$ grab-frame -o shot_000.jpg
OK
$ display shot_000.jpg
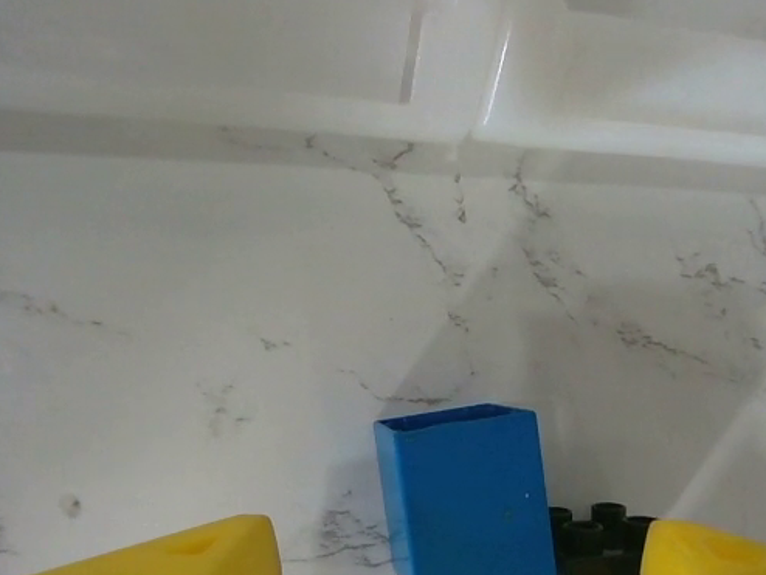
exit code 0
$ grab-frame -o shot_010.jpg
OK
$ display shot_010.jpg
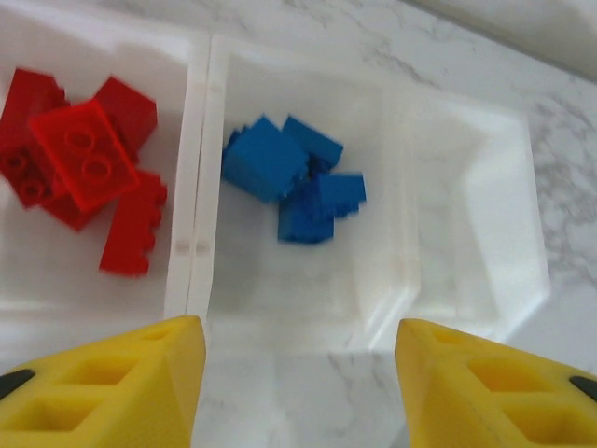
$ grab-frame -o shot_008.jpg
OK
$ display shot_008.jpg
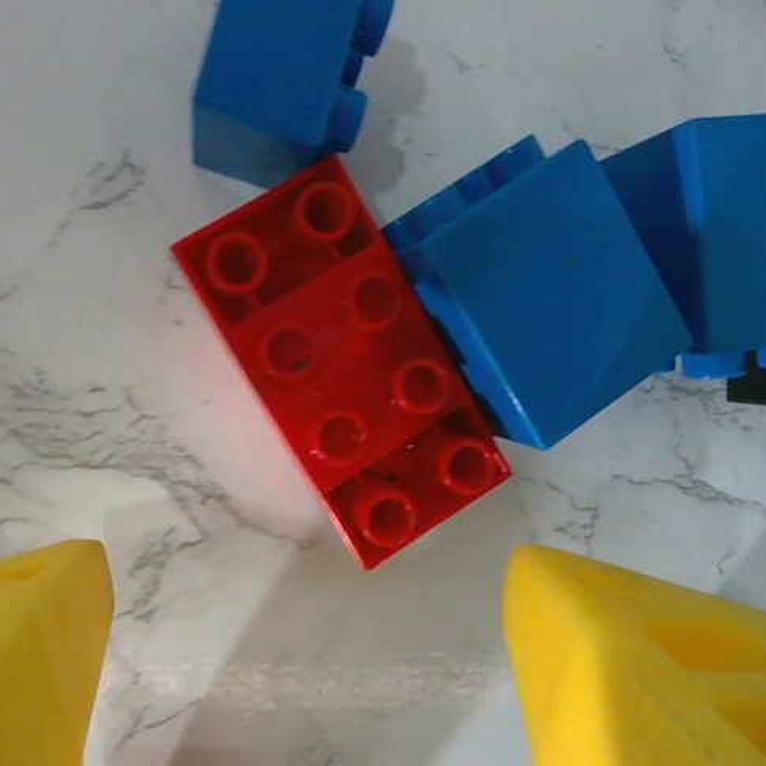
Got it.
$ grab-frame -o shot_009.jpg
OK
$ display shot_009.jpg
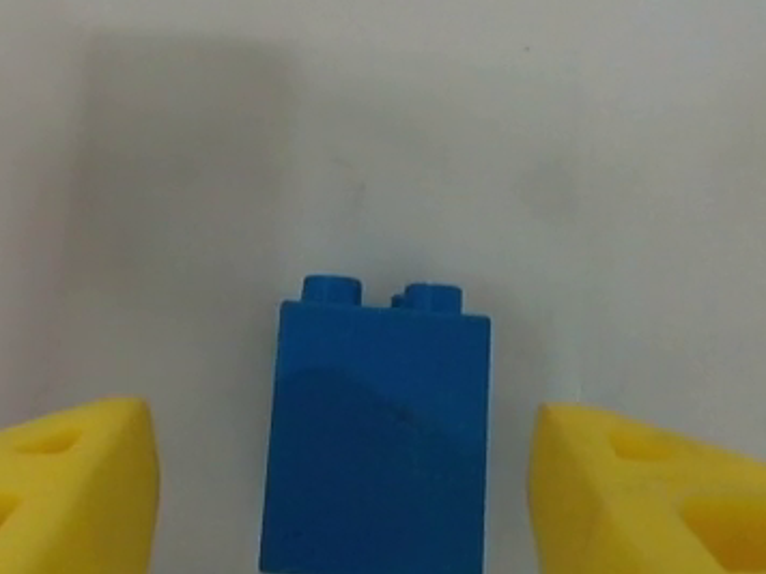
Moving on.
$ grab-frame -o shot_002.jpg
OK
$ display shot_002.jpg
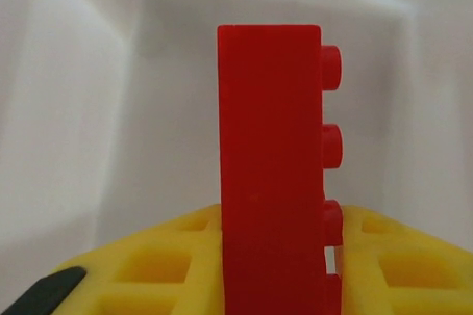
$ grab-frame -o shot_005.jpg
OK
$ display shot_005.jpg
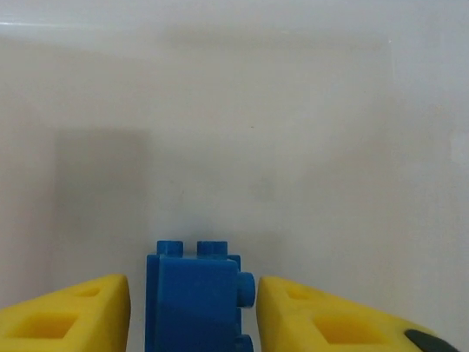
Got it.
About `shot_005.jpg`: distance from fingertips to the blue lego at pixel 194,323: 1.4 cm
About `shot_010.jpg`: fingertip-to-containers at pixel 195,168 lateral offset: 5.6 cm left
